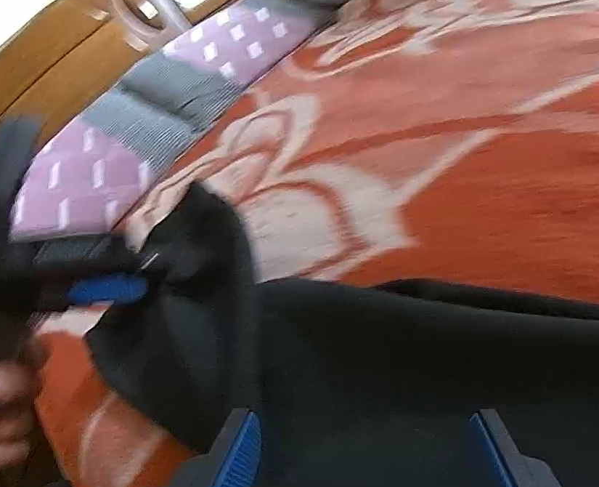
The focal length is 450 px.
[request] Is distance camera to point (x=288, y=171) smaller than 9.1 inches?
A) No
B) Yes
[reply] A)
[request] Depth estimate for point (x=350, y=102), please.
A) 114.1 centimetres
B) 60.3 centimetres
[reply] B)
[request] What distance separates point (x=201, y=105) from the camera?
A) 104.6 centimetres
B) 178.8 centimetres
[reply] A)
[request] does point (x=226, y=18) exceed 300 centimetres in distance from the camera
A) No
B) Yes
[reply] A)
